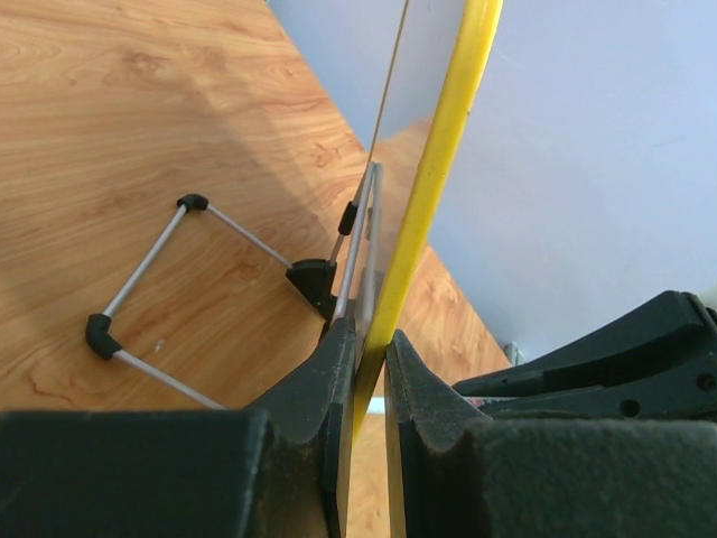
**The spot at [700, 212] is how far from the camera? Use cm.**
I'd say 67.8 cm.

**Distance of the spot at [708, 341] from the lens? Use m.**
It's roughly 0.211 m from the lens.

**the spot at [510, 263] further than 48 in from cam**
no

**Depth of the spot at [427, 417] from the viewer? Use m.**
The camera is 0.077 m from the spot at [427, 417].

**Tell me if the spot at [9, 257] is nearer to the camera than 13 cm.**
no

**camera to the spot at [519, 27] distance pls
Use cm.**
Around 67.6 cm.

